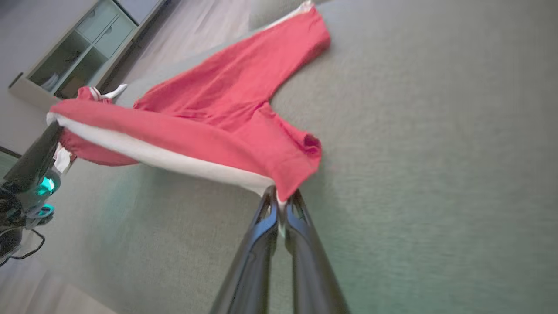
1. At what distance from the camera does the pale cabinet @ <83, 47> appear? No need to be exact.
1.70 metres
2. Depth reading at the spot at pixel <205, 78>? No need to be exact.
0.33 metres
3. Give me the range from the camera to the spot at pixel <390, 17>. No need to be exact.
0.25 metres
4. quick check: the spot at pixel <95, 50> or the spot at pixel <245, 114> closer to cam?
the spot at pixel <245, 114>
